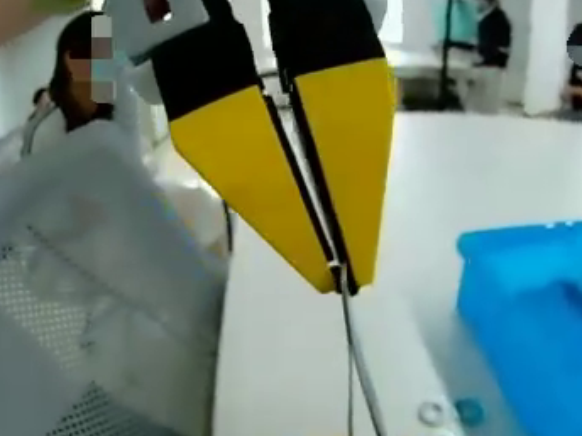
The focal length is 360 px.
- Distance of the spot at pixel 171,22 relative to the spot at pixel 405,227?
1: 676 millimeters
2: 278 millimeters
3: 434 millimeters
4: 1055 millimeters
- 2
- I'd like to know which is nearer the camera: the spot at pixel 71,379 or the spot at pixel 405,227.
1: the spot at pixel 405,227
2: the spot at pixel 71,379
- 2
- So how far away from us is the spot at pixel 171,22 in this picture?
1: 17 millimeters
2: 76 millimeters
3: 36 millimeters
4: 162 millimeters
- 2
- Depth check: is the spot at pixel 178,261 in front of the spot at pixel 433,70 from the camera's point of view?
1: Yes
2: No
- 1
- What is the depth value of the spot at pixel 537,122?
1: 6307 millimeters
2: 1397 millimeters
3: 657 millimeters
4: 2968 millimeters
- 3
- So how far away from us is the spot at pixel 501,53 in this picture?
1: 7229 millimeters
2: 2865 millimeters
3: 1804 millimeters
4: 4551 millimeters
- 3
- Measure the spot at pixel 433,70 to the spot at pixel 501,53, straight line.
1: 1111 millimeters
2: 4344 millimeters
3: 562 millimeters
4: 2197 millimeters
- 3
